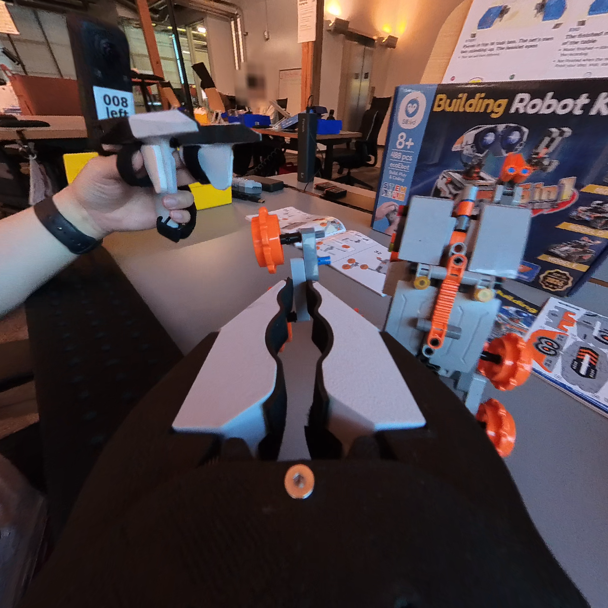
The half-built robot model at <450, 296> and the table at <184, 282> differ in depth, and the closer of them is the half-built robot model.
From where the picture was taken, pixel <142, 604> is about 37 millimetres away.
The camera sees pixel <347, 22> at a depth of 4880 millimetres.
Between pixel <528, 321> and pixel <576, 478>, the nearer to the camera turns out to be pixel <576, 478>.
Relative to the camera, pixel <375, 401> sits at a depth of 70 millimetres.
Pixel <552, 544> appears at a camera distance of 145 millimetres.
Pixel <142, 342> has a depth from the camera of 234 millimetres.
